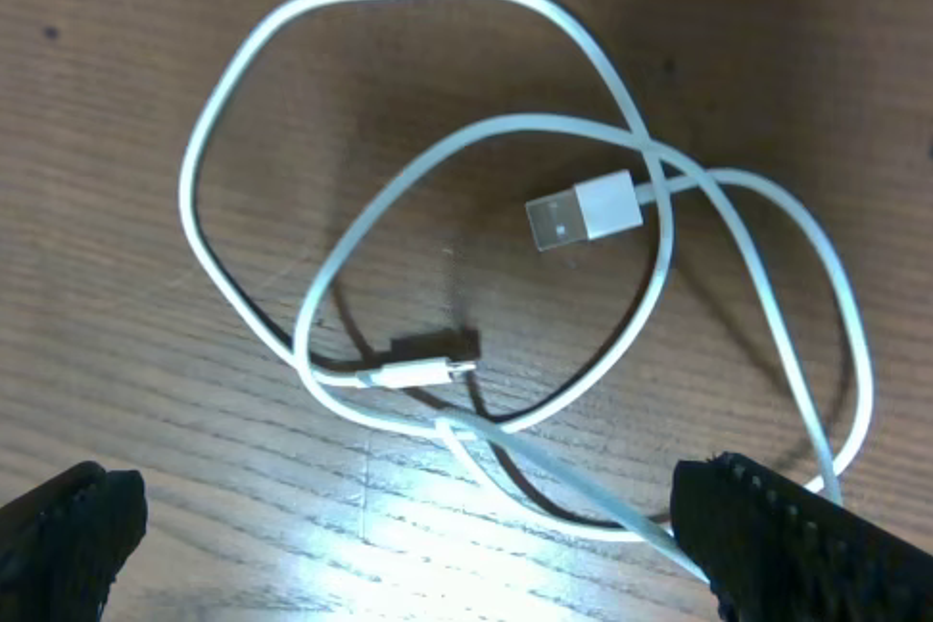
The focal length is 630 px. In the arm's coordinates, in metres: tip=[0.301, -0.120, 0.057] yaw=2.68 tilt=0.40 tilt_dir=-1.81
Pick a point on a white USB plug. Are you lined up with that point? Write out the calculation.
White USB plug: pixel (588, 212)
Where the gripper would land: (428, 389)
Offset right in the picture: about 0.039 m
Offset up in the picture: about 0.045 m
Picture right, in the arm's axes = (cos(yaw), sin(yaw)) = (cos(2.68), sin(2.68)) = (-0.895, 0.445)
Picture up, in the arm's axes = (-sin(yaw), cos(yaw)) = (-0.445, -0.895)
Move = offset right * picture right + offset up * picture up = 0.039 * (-0.895, 0.445) + 0.045 * (-0.445, -0.895) = (-0.055, -0.023) m
New position = tip + move = (0.301, -0.120) + (-0.055, -0.023) = (0.246, -0.143) m
Distance to move = sqrt((-0.055)^2 + (-0.023)^2) = 0.060 m
Lined up (within 0.02 m)? 0.060 >= 0.02, so no
